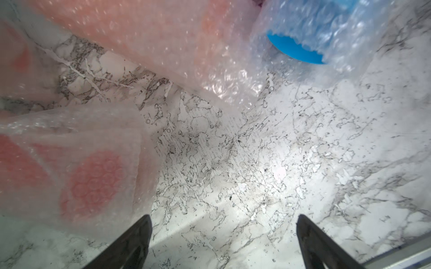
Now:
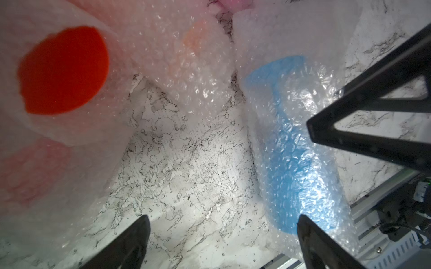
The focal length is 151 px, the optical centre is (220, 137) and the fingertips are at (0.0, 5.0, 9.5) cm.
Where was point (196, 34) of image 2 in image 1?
[214, 10]
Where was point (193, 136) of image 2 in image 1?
[229, 133]
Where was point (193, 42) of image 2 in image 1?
[213, 19]
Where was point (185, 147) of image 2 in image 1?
[222, 145]
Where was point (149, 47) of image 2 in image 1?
[169, 44]
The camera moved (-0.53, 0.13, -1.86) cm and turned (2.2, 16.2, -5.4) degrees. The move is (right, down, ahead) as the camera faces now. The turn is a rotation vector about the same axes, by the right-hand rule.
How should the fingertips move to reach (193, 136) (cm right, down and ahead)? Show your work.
Same point in image 1: (229, 133)
Lens distortion: small
With the camera's turn undone = (229, 133) rotated by (-2.2, -16.2, 5.4) degrees = (186, 138)
Parallax in x = 186 - 193 = -7 px, too small to triangulate
Depth by eye: about 20.4 cm
Right of the camera = (x - centre x) * depth / focal length = (193 - 220) * 20.4 / 151 = -3.6 cm
Down from the camera = (y - centre y) * depth / focal length = (136 - 137) * 20.4 / 151 = -0.1 cm
From the fingertips = (right, down, depth) - fingertips = (-3.6, -0.1, 20.4) - (0.0, 5.0, 9.5) = (-3.6, -5.1, 10.9) cm
Between the fingers? no
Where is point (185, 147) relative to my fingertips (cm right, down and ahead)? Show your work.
Same point in image 1: (222, 145)
Lens distortion: small
With the camera's turn undone = (222, 145) rotated by (-2.2, -16.2, 5.4) degrees = (177, 149)
Parallax in x = 177 - 185 = -8 px, too small to triangulate
Depth by eye: about 20.2 cm
Right of the camera = (x - centre x) * depth / focal length = (185 - 220) * 20.2 / 151 = -4.7 cm
Down from the camera = (y - centre y) * depth / focal length = (147 - 137) * 20.2 / 151 = 1.3 cm
From the fingertips = (right, down, depth) - fingertips = (-4.7, 1.3, 20.2) - (0.0, 5.0, 9.5) = (-4.7, -3.7, 10.7) cm
Between the fingers? no
